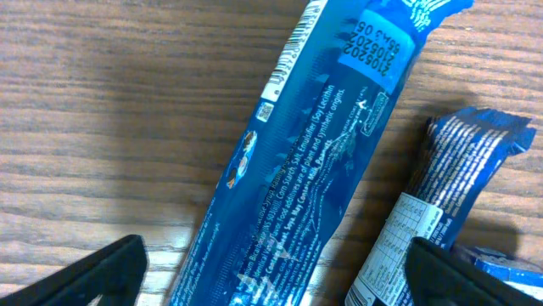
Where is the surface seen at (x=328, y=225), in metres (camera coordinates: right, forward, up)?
(0.018, 0.092, -0.024)

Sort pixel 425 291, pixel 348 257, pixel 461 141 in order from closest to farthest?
pixel 425 291 < pixel 461 141 < pixel 348 257

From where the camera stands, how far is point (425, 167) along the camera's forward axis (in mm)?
113

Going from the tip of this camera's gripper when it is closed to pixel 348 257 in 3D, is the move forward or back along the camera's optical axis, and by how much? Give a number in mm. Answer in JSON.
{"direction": "forward", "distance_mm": 37}

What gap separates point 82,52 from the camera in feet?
0.379

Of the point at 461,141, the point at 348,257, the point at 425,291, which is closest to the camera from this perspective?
the point at 425,291

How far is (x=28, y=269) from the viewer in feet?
0.401

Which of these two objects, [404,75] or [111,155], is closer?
[404,75]

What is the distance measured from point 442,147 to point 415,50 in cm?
4.5

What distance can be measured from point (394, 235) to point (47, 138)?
152 mm

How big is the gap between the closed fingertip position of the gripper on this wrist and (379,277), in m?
0.048

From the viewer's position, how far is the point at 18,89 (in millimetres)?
115

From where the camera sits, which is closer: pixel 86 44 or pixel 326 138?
pixel 326 138

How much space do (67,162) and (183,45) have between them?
72 millimetres

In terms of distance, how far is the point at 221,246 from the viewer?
3.59 inches

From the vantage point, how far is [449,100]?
0.129 m

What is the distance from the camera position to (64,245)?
12.2cm

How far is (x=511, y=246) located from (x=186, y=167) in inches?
6.53

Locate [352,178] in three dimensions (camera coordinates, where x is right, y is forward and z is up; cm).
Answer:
(2.7, 9.2, -0.8)

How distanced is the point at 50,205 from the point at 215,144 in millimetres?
78

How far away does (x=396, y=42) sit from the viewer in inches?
3.30

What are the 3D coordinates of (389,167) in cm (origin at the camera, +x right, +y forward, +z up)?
(5.5, 13.0, -0.7)

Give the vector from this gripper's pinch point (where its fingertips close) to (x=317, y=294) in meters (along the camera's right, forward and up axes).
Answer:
(0.023, 0.038, -0.035)

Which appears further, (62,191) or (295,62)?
(62,191)

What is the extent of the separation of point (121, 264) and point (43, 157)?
0.237 ft

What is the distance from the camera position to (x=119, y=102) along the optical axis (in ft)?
0.389

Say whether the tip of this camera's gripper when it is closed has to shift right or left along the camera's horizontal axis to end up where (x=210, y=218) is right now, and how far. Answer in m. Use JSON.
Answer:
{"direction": "left", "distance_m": 0.021}
